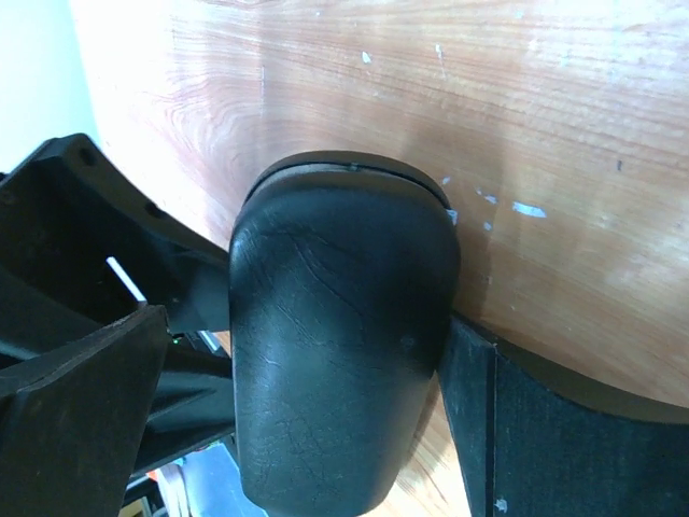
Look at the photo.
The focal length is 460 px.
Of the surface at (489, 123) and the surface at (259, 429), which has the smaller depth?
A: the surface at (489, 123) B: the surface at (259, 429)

A

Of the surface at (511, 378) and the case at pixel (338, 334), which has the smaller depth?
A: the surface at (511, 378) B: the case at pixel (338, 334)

A

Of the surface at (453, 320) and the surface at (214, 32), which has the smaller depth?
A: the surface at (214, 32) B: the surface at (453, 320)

B

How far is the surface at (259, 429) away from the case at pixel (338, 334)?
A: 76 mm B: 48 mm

B

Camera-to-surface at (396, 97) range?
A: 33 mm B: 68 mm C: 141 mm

C

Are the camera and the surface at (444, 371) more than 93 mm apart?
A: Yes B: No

A

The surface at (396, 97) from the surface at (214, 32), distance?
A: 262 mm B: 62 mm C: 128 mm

C

